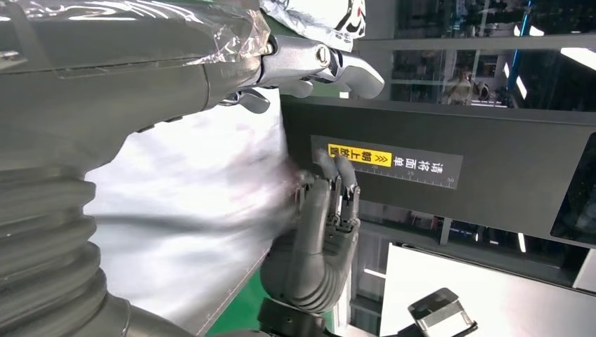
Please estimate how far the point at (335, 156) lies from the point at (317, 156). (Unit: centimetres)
2.9cm
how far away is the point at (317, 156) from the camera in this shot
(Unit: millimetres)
435mm
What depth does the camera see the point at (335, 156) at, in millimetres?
419mm
